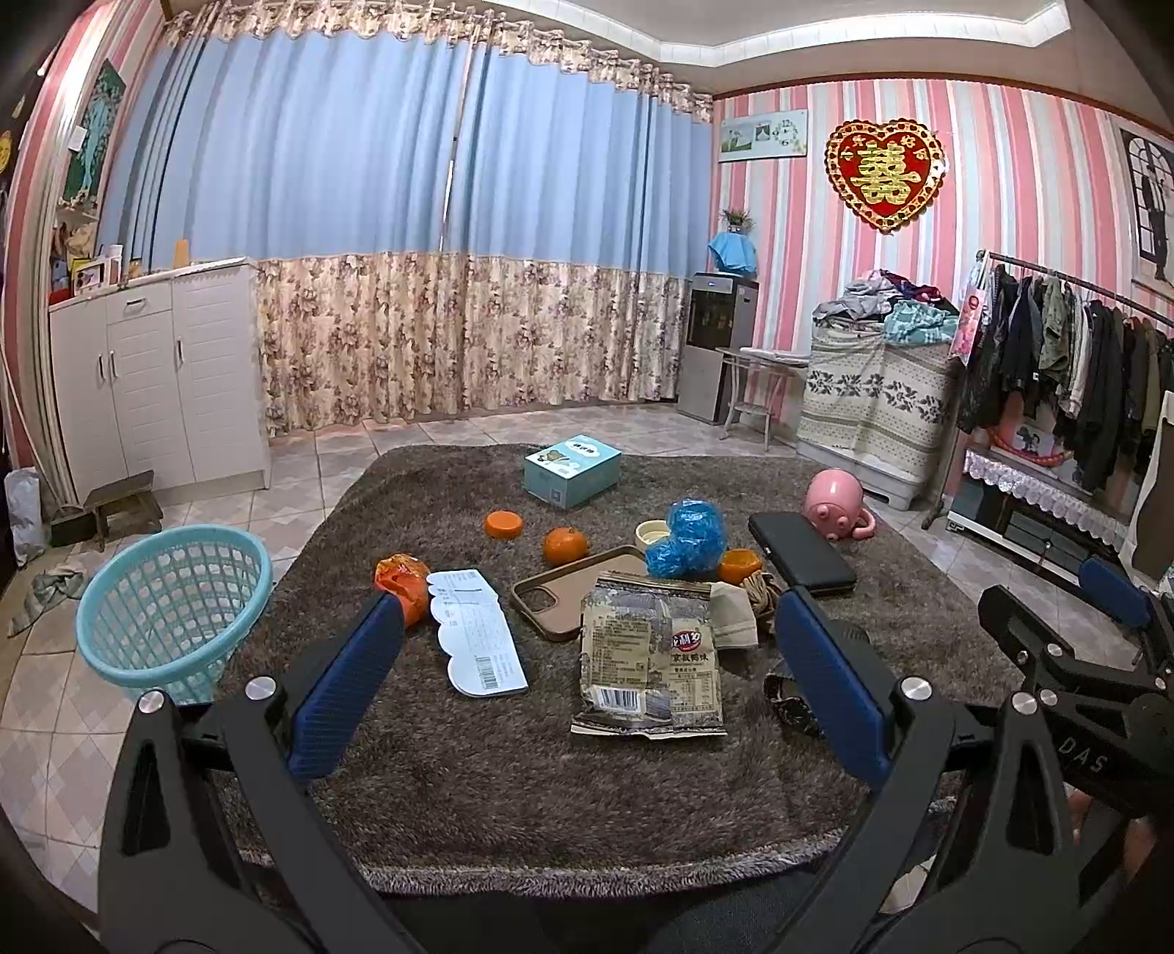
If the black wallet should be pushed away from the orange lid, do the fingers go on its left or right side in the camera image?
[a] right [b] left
b

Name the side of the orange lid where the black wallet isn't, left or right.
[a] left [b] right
a

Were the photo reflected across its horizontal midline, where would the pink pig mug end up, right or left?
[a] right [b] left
a

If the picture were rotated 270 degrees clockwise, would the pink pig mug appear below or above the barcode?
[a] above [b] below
a

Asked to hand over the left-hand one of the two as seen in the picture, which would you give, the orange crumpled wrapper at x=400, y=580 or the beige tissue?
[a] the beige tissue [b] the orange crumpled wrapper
b

